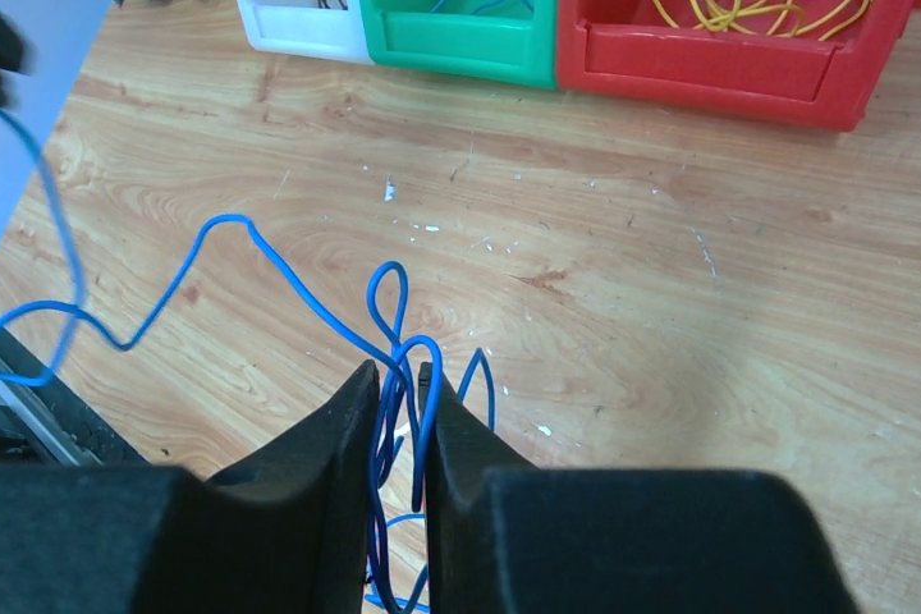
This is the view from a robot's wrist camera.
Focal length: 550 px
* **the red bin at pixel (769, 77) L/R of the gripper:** Right
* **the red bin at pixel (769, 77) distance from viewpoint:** 20.2 cm
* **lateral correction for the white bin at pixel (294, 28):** Left
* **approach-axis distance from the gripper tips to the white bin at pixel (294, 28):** 28.2 cm
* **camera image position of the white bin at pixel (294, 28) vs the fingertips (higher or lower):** Higher
